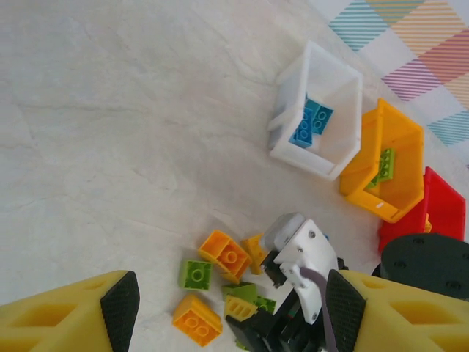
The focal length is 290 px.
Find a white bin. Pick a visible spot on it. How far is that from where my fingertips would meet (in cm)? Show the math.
Where the fingertips would meet: pixel (232, 285), depth: about 9.3 cm
White bin: pixel (344, 78), depth: about 47.3 cm
Forward = object depth - fingertip depth = 47.3 - 9.3 = 38.0 cm
Right of the fingertips: about 18.9 cm
Down from the fingertips: about -19.9 cm
Distance = sqrt(forward^2 + right^2 + down^2) = sqrt(38.0^2 + 18.9^2 + (-19.9)^2) = 46.9 cm
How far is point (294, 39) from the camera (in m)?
0.533
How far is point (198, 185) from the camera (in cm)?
37.9
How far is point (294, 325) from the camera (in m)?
0.234
